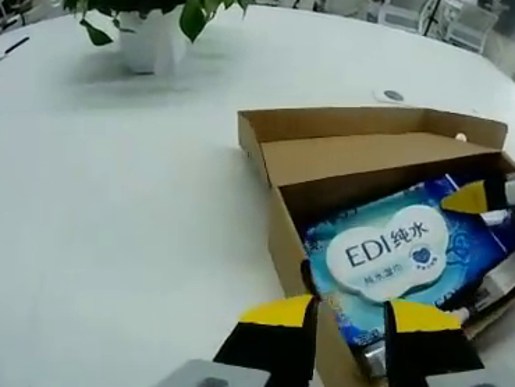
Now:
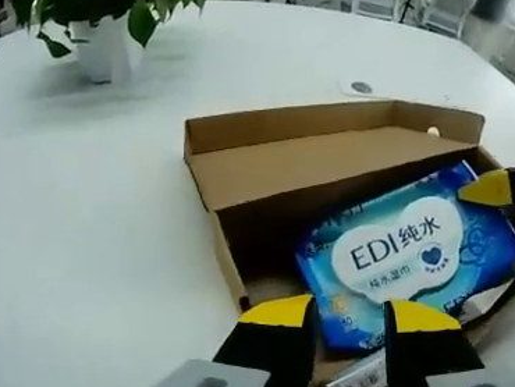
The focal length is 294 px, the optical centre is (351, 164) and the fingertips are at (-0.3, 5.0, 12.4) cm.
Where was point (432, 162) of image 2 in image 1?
[460, 161]
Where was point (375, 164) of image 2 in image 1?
[410, 160]
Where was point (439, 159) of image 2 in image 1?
[467, 159]
